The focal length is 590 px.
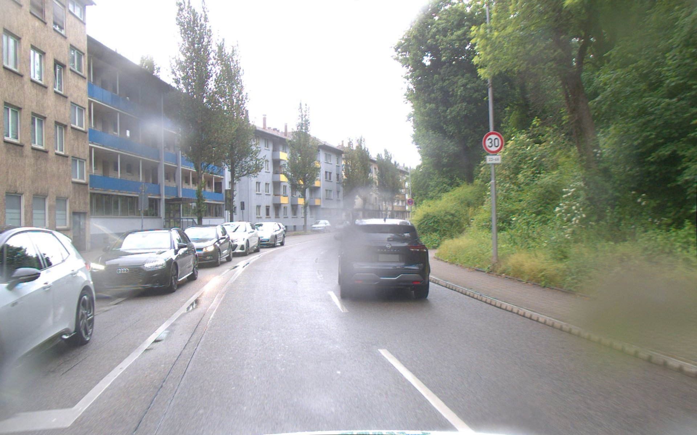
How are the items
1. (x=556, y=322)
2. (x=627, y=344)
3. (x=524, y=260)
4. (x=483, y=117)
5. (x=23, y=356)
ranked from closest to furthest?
(x=23, y=356) < (x=627, y=344) < (x=556, y=322) < (x=524, y=260) < (x=483, y=117)

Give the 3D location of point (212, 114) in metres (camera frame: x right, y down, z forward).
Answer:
(-10.06, -6.75, 41.53)

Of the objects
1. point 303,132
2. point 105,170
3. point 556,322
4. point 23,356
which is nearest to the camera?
point 23,356

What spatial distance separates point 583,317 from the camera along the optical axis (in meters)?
8.97

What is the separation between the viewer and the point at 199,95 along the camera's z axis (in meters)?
39.1

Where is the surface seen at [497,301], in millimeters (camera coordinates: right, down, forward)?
(2756, 1608, 11297)

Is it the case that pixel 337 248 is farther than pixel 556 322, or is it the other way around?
pixel 337 248

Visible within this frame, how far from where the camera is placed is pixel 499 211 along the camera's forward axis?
81.8 feet

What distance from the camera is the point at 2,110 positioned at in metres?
23.4

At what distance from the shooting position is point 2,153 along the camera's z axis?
76.1 feet

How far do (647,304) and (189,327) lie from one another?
286 inches

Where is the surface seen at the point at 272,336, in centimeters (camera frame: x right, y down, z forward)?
(-112, 161, 804)

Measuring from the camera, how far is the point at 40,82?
26.9 m

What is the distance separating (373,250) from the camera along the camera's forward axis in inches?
432

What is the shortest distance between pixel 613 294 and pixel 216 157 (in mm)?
34741

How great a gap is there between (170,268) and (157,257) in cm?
36

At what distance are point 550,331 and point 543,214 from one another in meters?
13.9

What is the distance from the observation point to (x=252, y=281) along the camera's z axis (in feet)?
51.8

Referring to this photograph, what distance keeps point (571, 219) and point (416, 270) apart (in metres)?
6.33

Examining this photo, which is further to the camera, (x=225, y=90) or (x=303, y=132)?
(x=303, y=132)

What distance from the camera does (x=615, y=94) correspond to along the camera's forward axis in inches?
598

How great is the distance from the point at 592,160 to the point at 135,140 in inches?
1457

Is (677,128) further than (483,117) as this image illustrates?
No
